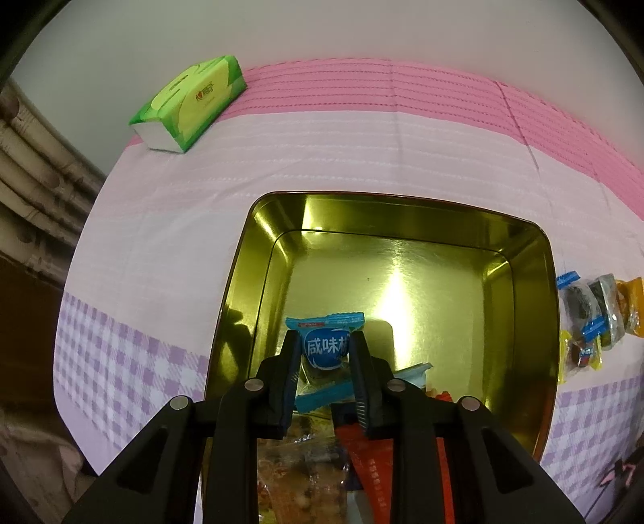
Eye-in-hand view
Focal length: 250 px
Let me check the distance from the surface at (446, 177) to the surface at (134, 339). No need to be exact. Use a full sentence.
Answer: From the surface at (446, 177) to the surface at (134, 339) it is 12 inches.
The surface at (203, 198) vs the surface at (469, 264): how much deeper into the scene is the first? No need to be exact. Use a full sentence.
Answer: How much farther the surface at (203, 198) is than the surface at (469, 264) from the camera: 2 inches.
Estimate how far from the lens the surface at (365, 410) is. No need to be exact. Use a full sentence.
Answer: The surface at (365, 410) sits 3 inches from the camera.
How far from the surface at (254, 179) is the surface at (279, 200)? No need to be exact. Use a full sentence.
Answer: As the crow flies, the surface at (279, 200) to the surface at (254, 179) is 3 inches.
The surface at (446, 177): less than 20 inches from camera? Return a boolean.
Answer: true
Measure the straight-line distance from the surface at (469, 264) to the surface at (365, 410). No need to be exact. Use a full sentence.
Answer: The surface at (469, 264) and the surface at (365, 410) are 5 inches apart.
nearer the camera? the surface at (279, 200) or the surface at (254, 179)
Use a full sentence.
Answer: Of the surface at (279, 200) and the surface at (254, 179), the camera is closer to the surface at (279, 200).
